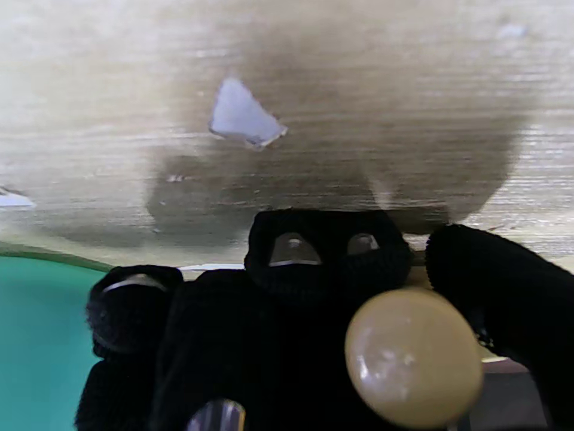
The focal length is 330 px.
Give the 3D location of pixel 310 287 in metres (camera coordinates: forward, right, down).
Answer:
(0.062, 0.004, 0.013)

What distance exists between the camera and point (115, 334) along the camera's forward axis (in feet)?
0.213

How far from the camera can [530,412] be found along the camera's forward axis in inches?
16.59

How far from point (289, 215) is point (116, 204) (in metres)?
0.048

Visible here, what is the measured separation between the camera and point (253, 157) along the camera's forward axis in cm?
6.6

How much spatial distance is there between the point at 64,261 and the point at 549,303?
15.7 centimetres

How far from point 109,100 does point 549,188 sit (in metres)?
0.094

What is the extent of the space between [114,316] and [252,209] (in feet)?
0.130

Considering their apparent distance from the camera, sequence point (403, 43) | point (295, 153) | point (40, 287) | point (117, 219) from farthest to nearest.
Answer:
point (40, 287), point (117, 219), point (295, 153), point (403, 43)

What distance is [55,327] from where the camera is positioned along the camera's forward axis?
11.1 cm

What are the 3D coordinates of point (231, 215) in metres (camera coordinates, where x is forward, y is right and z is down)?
(0.091, -0.016, 0.000)

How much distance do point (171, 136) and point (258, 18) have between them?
0.029 metres

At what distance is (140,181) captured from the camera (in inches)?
2.93

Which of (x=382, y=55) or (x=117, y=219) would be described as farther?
(x=117, y=219)

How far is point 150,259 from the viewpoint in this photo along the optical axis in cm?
12.8

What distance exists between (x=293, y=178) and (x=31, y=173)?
6.0cm

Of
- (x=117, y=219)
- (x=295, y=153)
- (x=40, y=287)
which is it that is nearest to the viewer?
(x=295, y=153)

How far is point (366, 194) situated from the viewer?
73 mm

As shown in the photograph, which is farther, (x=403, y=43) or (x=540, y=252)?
(x=540, y=252)

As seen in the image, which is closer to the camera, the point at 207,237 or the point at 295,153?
the point at 295,153

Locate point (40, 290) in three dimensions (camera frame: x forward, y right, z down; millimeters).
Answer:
(114, -91, 27)

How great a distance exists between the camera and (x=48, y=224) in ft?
0.318

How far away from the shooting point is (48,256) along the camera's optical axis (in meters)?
0.125
